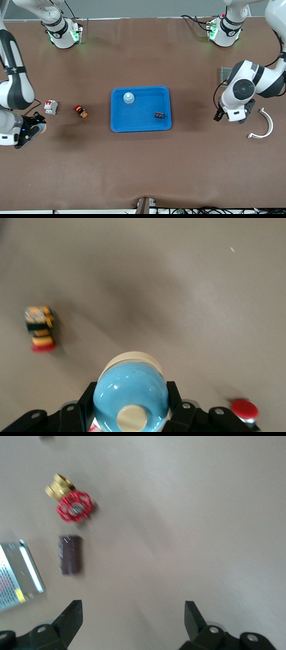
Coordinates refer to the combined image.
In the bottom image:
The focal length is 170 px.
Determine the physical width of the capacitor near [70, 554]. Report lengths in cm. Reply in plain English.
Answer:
The real width of the capacitor near [70, 554] is roughly 3 centimeters.
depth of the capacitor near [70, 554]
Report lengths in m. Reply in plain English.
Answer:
The capacitor near [70, 554] has a depth from the camera of 0.27 meters.
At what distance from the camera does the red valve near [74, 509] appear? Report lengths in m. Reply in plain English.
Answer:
In camera coordinates, the red valve near [74, 509] has a depth of 0.24 meters.
